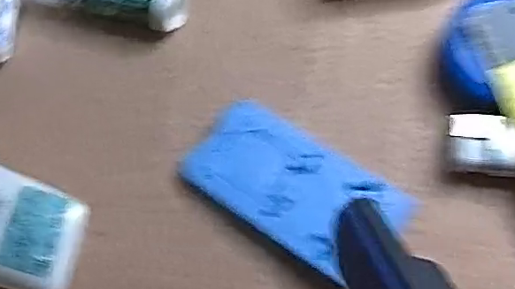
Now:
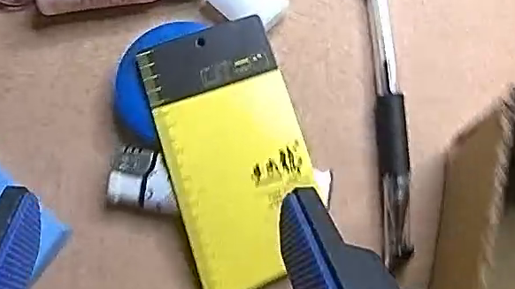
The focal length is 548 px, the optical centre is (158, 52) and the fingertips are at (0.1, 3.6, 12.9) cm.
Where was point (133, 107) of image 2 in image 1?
[466, 72]
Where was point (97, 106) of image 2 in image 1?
[418, 76]
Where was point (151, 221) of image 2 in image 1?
[489, 186]
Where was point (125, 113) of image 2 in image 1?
[458, 79]
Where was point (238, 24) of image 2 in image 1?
out of view
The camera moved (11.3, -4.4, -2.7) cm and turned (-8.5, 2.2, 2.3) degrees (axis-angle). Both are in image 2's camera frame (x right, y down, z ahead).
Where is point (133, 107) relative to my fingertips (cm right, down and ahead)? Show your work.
Same point in image 1: (466, 72)
Lens distortion: too large to triangulate
Depth ≈ 20.4 cm
Right of the camera = (x - centre x) * depth / focal length = (133 - 158) * 20.4 / 548 = -0.9 cm
Down from the camera = (y - centre y) * depth / focal length = (107 - 52) * 20.4 / 548 = 2.0 cm
From the fingertips = (right, down, depth) - fingertips = (-0.9, 2.0, 20.4) - (0.1, 3.6, 12.9) = (-1.0, -1.6, 7.5) cm
Between the fingers? no
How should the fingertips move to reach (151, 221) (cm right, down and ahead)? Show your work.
Same point in image 1: (489, 186)
Lens distortion: too large to triangulate
Depth ≈ 19.6 cm
Right of the camera ≈ -0.3 cm
Down from the camera ≈ 6.2 cm
From the fingertips = (right, down, depth) - fingertips = (-0.3, 6.2, 19.6) - (0.1, 3.6, 12.9) = (-0.4, 2.6, 6.7) cm
Between the fingers? no
